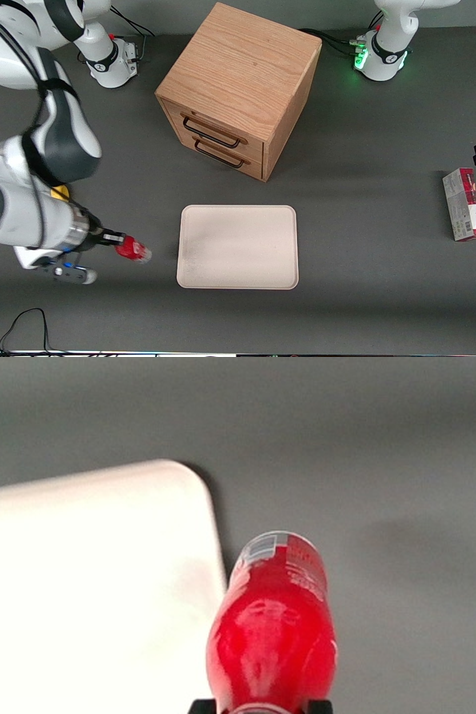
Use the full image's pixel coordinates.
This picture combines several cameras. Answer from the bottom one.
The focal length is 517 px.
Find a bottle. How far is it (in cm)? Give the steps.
Location: (270, 633)
Endpoints: (209, 684), (330, 684)
Span in the image = 330 - 209 = 121 px
Real span: about 4.1 cm
Depth = focal length * real span / span in the image = 517 * 4.1 / 121 = 17.5 cm
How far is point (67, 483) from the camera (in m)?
0.431
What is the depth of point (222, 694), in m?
0.159
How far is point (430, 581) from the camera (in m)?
0.422
